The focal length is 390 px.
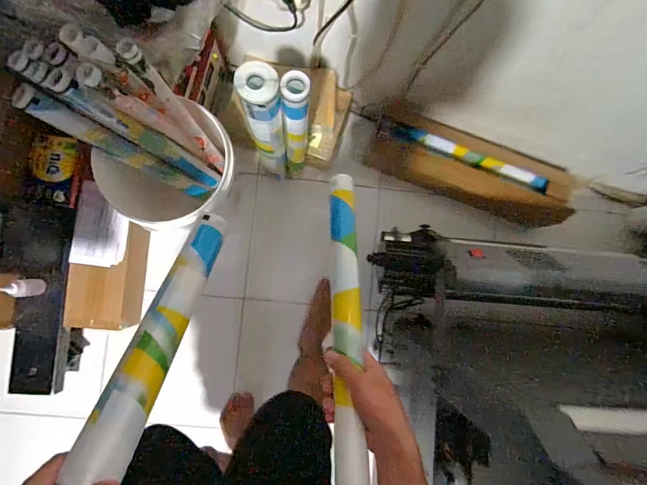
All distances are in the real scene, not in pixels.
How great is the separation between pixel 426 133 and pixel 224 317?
84.5cm

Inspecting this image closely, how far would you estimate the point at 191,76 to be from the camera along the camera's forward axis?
1.00 m

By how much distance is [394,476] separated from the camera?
1.397 feet

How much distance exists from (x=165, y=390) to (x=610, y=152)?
147.0 centimetres

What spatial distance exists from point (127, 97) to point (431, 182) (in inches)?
35.31

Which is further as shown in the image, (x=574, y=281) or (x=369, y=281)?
(x=369, y=281)

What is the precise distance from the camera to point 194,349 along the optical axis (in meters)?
1.19

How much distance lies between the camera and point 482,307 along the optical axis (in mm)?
771

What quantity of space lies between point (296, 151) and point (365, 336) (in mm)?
606

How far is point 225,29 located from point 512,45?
766mm

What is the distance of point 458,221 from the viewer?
128.5 cm

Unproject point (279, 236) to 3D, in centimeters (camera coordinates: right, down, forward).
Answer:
(-14.3, -1.9, 125.6)

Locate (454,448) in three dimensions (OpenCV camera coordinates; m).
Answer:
(0.213, 0.337, 0.639)

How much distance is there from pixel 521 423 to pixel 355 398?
0.35 meters

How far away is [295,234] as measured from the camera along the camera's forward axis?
126.5 centimetres

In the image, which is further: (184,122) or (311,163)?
(311,163)

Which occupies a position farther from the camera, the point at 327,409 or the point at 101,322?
the point at 101,322

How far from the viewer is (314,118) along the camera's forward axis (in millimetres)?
1079

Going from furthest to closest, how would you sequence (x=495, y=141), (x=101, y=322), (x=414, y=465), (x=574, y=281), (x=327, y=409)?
(x=495, y=141) → (x=101, y=322) → (x=574, y=281) → (x=327, y=409) → (x=414, y=465)

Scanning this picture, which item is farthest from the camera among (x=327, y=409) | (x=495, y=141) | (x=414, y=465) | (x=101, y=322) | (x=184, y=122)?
(x=495, y=141)

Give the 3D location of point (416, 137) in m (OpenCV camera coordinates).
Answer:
(0.287, -0.325, 1.205)

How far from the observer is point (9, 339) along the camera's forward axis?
1.00m

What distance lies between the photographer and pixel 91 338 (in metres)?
1.17
